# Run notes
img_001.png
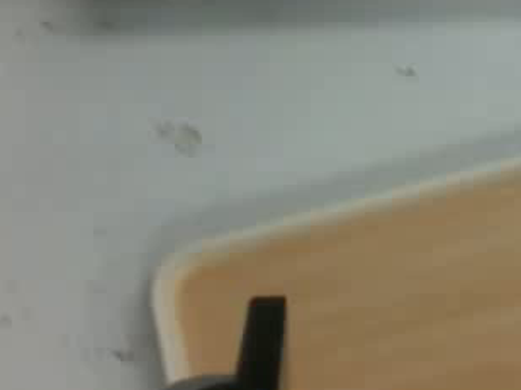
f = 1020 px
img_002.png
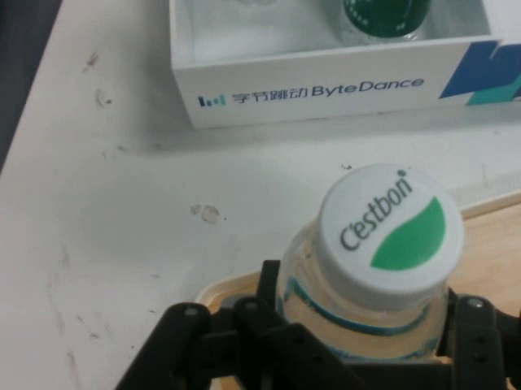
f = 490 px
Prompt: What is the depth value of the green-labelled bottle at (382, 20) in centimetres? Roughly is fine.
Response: 33

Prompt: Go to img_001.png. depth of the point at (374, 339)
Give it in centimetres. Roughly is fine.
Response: 44

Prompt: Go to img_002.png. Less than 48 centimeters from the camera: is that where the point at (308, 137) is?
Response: yes

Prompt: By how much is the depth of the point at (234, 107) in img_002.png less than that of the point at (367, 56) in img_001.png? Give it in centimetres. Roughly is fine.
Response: 12

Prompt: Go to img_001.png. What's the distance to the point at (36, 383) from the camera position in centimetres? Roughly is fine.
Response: 45

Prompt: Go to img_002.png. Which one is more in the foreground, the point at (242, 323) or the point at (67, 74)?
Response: point at (242, 323)

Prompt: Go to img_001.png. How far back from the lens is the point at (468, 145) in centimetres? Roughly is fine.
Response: 45

